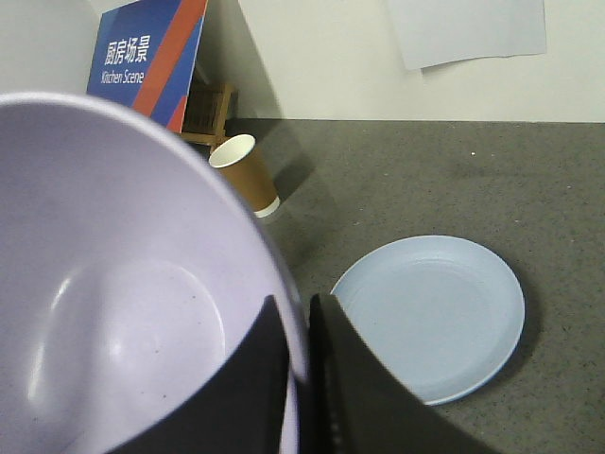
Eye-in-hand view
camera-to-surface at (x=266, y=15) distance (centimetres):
91.1
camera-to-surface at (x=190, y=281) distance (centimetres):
15.2
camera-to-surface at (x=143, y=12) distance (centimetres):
107.3
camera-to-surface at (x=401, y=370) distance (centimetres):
49.6
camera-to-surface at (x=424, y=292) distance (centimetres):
55.7
